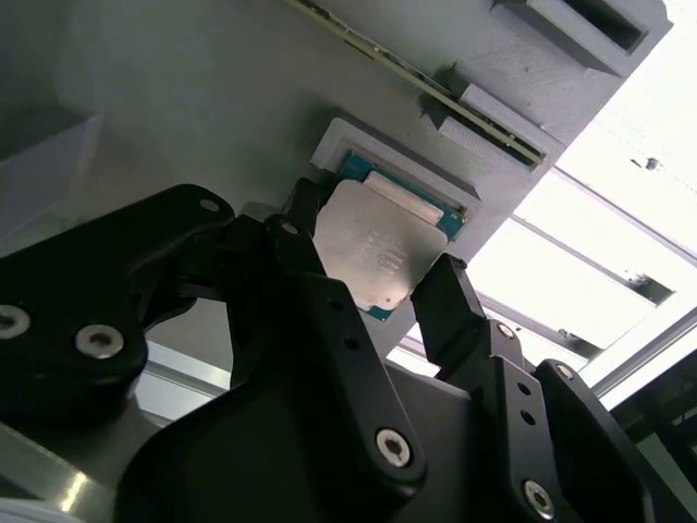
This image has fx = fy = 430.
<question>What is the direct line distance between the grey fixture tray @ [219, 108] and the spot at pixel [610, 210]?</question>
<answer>around 0.151 meters</answer>
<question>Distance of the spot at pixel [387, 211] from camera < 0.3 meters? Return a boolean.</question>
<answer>true</answer>
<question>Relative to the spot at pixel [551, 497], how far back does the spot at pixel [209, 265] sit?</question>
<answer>around 0.036 meters</answer>
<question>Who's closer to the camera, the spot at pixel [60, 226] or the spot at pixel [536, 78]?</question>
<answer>the spot at pixel [536, 78]</answer>
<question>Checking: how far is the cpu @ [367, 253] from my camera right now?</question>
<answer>around 0.148 meters</answer>
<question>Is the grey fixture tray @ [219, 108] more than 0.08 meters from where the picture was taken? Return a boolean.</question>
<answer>true</answer>
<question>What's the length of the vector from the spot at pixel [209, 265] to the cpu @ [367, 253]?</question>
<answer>around 0.061 meters</answer>
